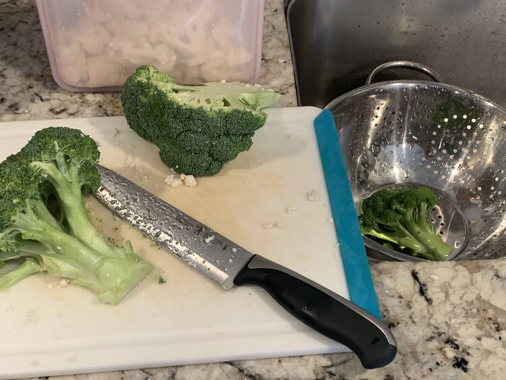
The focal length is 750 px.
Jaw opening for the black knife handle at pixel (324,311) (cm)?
3.1 centimeters
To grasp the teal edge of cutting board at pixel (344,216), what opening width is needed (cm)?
2.0 centimeters
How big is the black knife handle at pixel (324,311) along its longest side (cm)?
13.0 centimeters
